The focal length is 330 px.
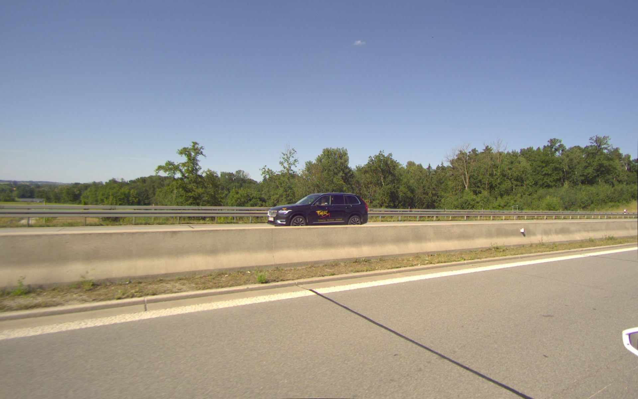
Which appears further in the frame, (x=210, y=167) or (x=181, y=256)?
(x=210, y=167)

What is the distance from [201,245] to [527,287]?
20.0 ft

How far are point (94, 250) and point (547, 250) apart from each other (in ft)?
41.4

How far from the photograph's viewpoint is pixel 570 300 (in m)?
5.20

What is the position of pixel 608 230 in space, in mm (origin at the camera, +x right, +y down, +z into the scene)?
(13997, 1347, 15966)

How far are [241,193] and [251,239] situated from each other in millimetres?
71752

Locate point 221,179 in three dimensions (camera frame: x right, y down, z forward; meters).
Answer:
(-21.99, -4.78, 71.98)

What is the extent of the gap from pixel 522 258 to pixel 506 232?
2.56 metres

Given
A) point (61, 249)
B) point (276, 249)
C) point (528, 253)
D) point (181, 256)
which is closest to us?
point (61, 249)

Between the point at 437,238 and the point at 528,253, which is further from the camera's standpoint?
the point at 528,253

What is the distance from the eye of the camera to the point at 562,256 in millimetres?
9615

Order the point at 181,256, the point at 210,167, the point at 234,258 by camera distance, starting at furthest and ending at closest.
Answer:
the point at 210,167 > the point at 234,258 > the point at 181,256

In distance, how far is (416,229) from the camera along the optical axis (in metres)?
9.36

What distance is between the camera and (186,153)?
212 feet

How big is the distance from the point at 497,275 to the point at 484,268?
73cm

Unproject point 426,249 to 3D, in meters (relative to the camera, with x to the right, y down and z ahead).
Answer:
(3.01, 1.29, 9.35)

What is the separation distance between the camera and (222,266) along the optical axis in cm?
636

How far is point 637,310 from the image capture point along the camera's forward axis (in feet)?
15.4

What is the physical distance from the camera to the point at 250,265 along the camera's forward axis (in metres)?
6.63

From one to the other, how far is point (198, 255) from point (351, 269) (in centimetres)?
314

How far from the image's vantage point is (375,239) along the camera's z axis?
8.54 m

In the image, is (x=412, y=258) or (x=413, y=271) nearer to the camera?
(x=413, y=271)

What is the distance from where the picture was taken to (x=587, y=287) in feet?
19.7
